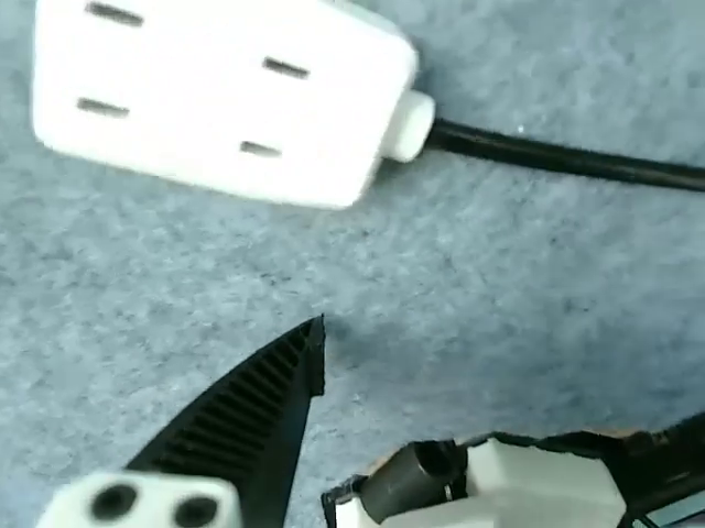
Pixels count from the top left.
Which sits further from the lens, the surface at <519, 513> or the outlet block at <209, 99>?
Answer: The surface at <519, 513> is deeper.
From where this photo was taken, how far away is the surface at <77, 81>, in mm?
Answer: It's about 67 millimetres away.
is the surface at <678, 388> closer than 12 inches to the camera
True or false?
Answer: True
